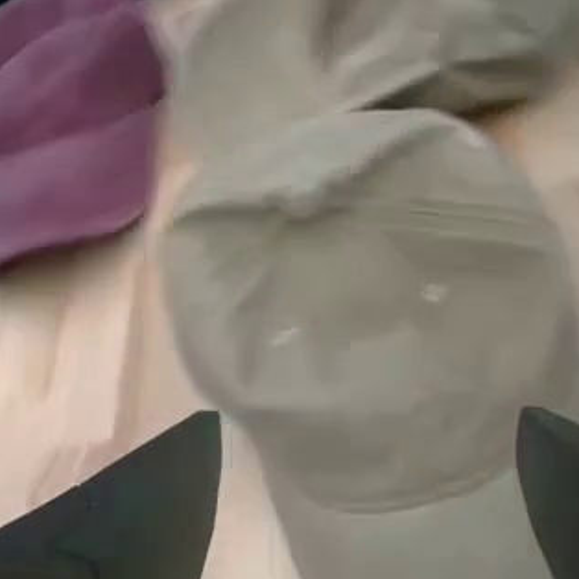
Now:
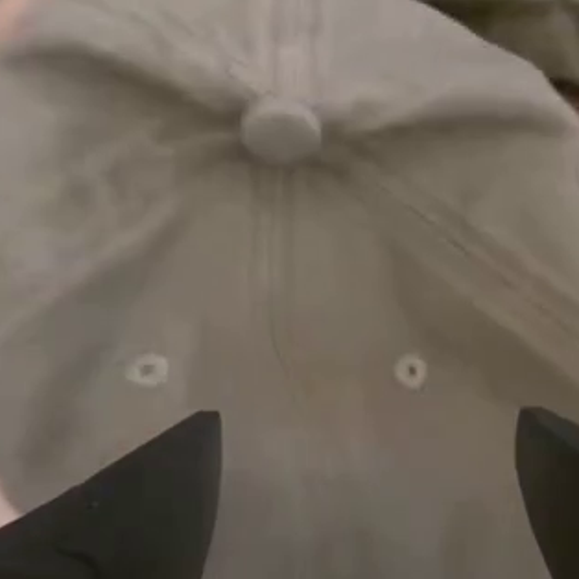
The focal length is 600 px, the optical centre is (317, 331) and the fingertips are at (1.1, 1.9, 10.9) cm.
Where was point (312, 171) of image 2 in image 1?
[333, 215]
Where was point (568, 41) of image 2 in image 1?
[466, 82]
